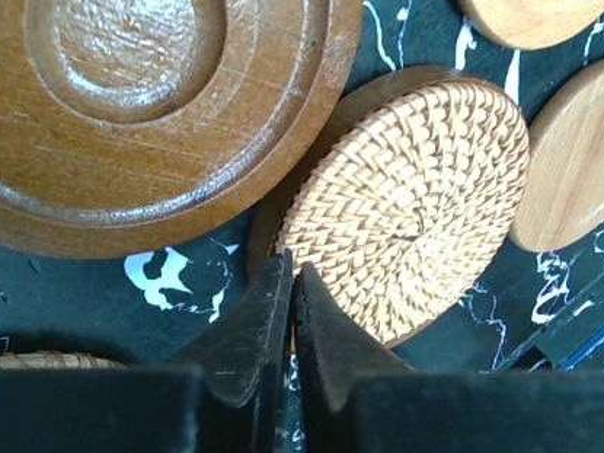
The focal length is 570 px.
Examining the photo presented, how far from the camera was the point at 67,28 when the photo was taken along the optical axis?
0.359 ft

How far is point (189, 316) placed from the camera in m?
0.177

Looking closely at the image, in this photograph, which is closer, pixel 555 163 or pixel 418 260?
pixel 418 260

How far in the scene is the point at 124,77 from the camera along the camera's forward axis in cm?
12.0

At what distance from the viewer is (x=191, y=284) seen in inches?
6.71

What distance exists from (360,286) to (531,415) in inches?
5.78

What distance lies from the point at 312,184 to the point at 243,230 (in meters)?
0.032

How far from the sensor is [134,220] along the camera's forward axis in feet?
0.446

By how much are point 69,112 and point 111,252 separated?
1.41 inches

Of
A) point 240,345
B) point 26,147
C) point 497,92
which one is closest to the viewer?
point 240,345

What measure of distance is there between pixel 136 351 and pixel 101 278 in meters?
0.032

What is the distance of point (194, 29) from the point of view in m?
0.121

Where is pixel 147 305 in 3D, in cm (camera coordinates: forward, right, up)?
(16.6, -4.5, -2.3)

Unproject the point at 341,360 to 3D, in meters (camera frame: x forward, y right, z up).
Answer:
(0.083, 0.006, -0.019)

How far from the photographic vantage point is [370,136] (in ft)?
0.480

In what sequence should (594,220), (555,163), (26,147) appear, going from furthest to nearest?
(594,220) → (555,163) → (26,147)

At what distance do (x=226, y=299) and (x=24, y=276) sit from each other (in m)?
0.061

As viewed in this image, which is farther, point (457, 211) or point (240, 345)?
point (457, 211)

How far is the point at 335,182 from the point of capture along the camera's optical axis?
0.489ft

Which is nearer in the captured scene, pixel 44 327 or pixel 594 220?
pixel 44 327

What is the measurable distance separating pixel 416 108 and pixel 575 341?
0.898 feet

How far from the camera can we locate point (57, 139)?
118 mm

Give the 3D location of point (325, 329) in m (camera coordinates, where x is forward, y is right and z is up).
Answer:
(0.096, 0.004, -0.017)
